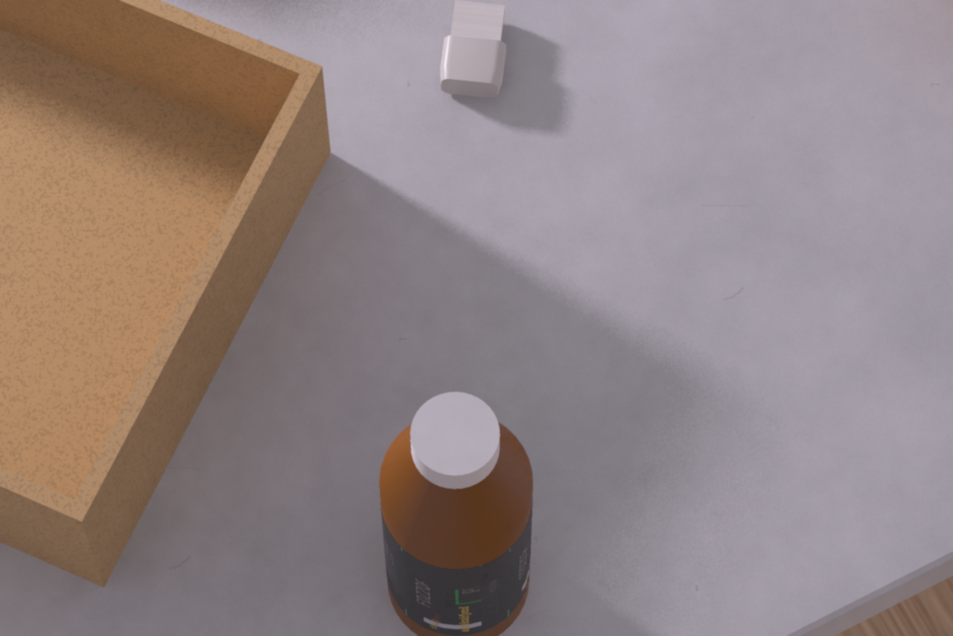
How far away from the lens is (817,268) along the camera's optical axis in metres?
1.306

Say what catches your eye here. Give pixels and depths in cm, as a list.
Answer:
- bottle (456, 520): 113.5 cm

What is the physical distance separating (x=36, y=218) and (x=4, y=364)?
6.3cm

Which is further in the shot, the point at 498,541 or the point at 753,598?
the point at 753,598

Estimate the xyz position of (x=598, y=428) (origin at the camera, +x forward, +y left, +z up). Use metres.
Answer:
(1.280, -0.047, -0.043)

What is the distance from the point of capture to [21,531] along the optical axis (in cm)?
123.4

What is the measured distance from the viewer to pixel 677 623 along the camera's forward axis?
4.099 feet

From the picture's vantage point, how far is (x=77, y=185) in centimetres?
131.7

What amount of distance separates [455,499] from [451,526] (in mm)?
14

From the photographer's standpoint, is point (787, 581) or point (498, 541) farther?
point (787, 581)

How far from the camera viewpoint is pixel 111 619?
1251 millimetres

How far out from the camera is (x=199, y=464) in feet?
4.182

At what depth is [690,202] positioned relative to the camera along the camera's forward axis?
1.317 m

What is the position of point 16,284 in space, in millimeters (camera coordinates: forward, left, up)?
(1301, 180, 13)

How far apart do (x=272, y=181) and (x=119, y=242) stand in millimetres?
86

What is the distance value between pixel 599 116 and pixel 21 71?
0.764 ft

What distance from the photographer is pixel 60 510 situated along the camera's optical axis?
1188 mm
